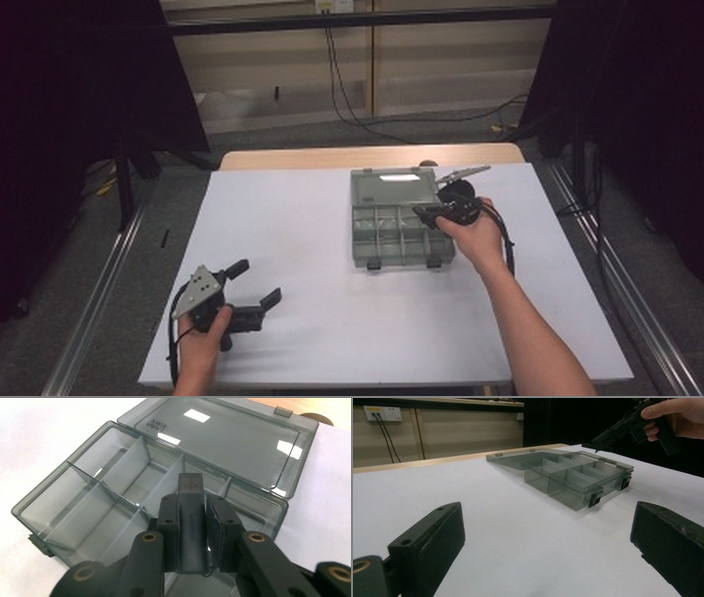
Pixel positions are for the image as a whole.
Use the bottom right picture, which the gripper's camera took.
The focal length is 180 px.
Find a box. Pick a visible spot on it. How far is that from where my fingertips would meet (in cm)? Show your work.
Where the fingertips would meet: at (543, 509), depth: about 11.4 cm
Box: at (577, 474), depth: about 31.0 cm
Ahead = object depth - fingertip depth = 31.0 - 11.4 = 19.6 cm
Right of the fingertips: about 7.4 cm
Down from the fingertips: about -4.7 cm
Distance = sqrt(ahead^2 + right^2 + down^2) = sqrt(19.6^2 + 7.4^2 + (-4.7)^2) = 21.5 cm
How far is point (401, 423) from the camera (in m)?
1.190
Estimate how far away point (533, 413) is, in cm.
140.9
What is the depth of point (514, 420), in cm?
175.3
